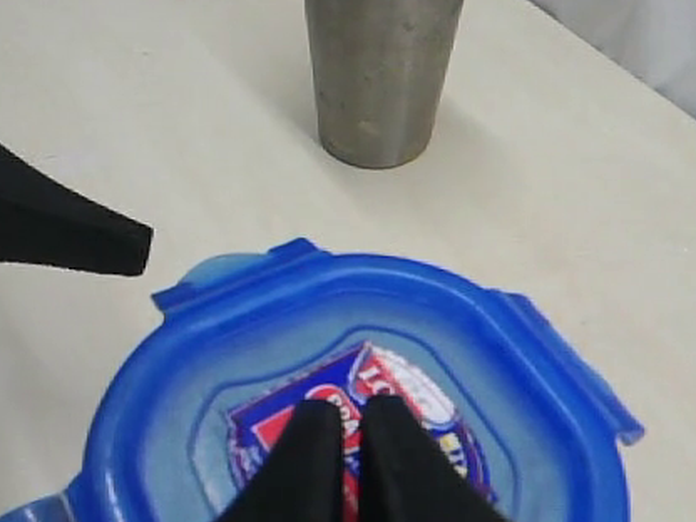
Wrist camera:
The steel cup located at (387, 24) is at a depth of 37.6 centimetres.
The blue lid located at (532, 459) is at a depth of 13.9 centimetres.
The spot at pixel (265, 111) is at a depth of 48.2 centimetres.
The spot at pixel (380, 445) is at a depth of 9.9 centimetres.
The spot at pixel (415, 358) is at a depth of 15.2 centimetres.
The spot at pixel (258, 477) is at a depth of 9.1 centimetres.
